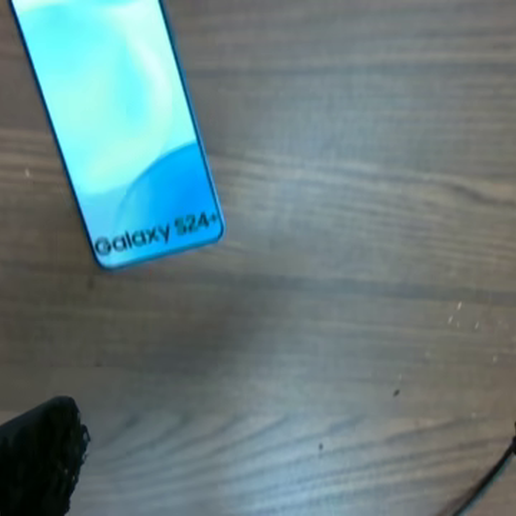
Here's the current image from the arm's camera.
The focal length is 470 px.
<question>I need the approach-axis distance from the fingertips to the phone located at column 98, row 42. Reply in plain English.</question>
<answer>Still 19.6 centimeters.</answer>
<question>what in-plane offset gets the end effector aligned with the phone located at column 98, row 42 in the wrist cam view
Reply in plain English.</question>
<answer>I'd say 11.1 centimeters to the left and 6.7 centimeters up.</answer>
